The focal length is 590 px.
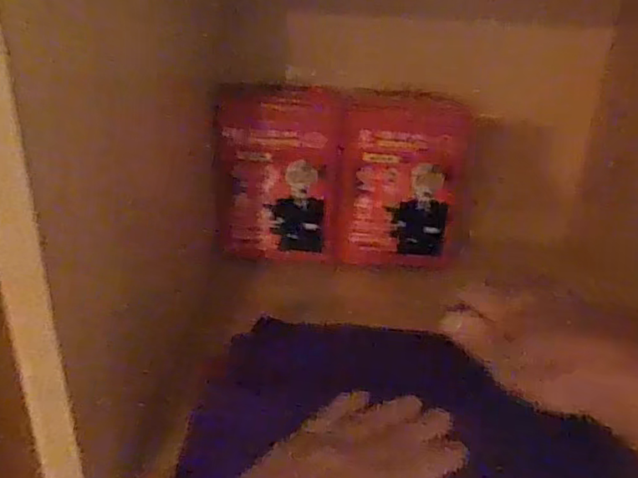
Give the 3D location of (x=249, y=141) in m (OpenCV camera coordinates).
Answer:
(-0.075, -0.105, 0.636)

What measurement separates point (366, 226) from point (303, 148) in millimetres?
116

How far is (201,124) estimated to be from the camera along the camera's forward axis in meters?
0.600

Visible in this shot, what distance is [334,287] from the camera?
2.225ft

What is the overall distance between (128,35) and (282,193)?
0.234m

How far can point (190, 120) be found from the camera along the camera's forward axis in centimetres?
58.8

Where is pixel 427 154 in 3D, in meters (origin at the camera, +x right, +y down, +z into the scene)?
(0.121, -0.094, 0.658)

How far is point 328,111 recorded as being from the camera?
639 mm

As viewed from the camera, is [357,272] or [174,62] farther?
[357,272]

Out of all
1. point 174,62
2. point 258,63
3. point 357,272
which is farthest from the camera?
point 357,272

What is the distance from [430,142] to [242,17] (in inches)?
9.42

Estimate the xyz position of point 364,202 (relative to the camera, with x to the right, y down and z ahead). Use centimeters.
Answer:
(5.2, -4.1, 67.1)

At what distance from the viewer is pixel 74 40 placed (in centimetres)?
46.7

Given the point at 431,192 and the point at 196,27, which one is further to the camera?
the point at 431,192

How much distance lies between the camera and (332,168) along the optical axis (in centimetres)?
66.0

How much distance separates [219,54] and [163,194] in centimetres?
14.9

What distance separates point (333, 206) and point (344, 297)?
105 millimetres

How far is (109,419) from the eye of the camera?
0.519m

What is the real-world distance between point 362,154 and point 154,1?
0.863 ft

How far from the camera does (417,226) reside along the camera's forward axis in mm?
679

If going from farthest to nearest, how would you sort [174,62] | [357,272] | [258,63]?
1. [357,272]
2. [258,63]
3. [174,62]

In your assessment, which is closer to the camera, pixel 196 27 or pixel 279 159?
pixel 196 27

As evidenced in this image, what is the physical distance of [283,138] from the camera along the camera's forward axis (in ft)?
2.105
